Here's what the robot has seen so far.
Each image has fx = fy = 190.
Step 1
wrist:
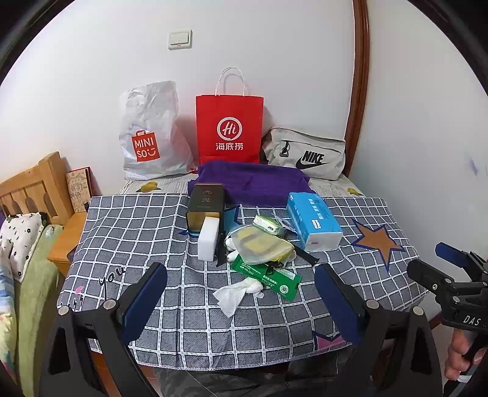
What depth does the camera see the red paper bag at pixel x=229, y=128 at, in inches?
Estimated at 23.5 in.
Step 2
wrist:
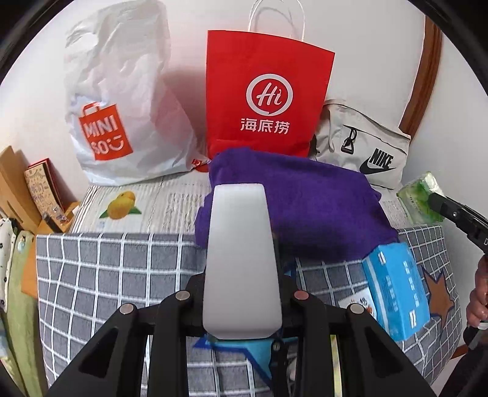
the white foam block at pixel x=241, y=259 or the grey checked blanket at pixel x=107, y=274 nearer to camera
The white foam block sits closer.
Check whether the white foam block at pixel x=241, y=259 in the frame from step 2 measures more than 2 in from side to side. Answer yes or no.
No.
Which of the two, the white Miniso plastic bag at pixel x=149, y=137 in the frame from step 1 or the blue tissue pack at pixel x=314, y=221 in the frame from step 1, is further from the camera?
the white Miniso plastic bag
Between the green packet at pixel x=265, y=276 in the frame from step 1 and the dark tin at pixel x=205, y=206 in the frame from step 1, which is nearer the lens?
Going with the green packet.
